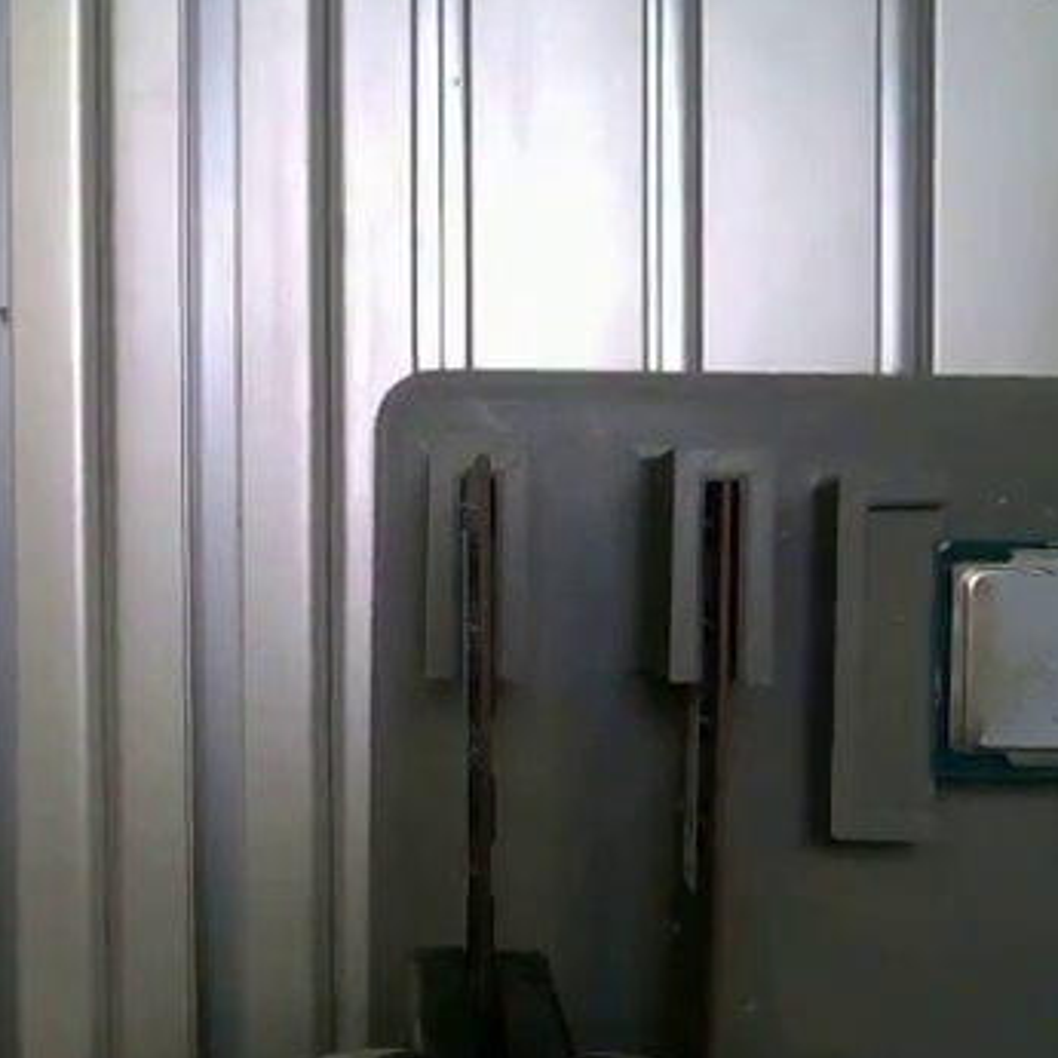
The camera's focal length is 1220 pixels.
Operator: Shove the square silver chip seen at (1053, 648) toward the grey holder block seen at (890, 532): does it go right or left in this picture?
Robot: left
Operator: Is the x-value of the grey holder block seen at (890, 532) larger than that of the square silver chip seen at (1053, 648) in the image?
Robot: no
